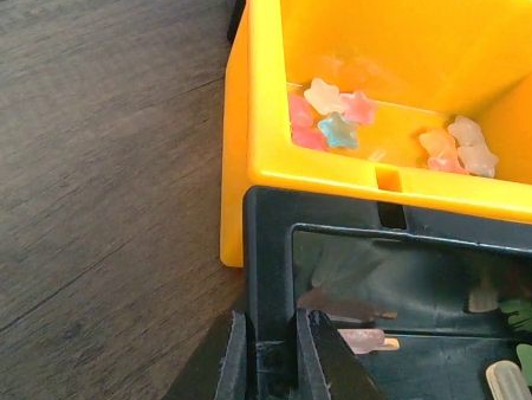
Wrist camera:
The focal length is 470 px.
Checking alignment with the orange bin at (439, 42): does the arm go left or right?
Right
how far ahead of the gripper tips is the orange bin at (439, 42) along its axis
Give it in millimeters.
Approx. 148 mm
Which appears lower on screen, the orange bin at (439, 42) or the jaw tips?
The jaw tips
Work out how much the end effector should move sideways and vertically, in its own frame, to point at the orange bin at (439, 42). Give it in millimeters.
78 mm right, 36 mm up
